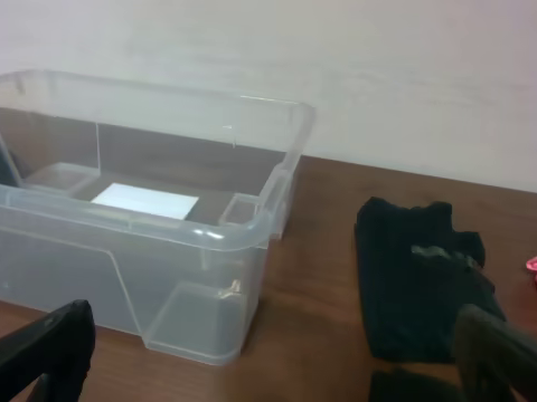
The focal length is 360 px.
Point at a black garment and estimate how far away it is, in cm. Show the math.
Pixel: (422, 260)
Opposite edges: (359, 284), (480, 273)
Size in pixels = sqrt((480 - 359)^2 + (284 - 273)^2) = 121 px
Real size ≈ 10.8 cm
Depth = focal length * real size / size in pixels = 360 * 10.8 / 121 = 32.1 cm
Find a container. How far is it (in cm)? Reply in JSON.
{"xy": [41, 139], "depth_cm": 47.8}
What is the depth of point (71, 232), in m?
0.215
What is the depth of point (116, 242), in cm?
21.2
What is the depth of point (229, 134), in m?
0.448
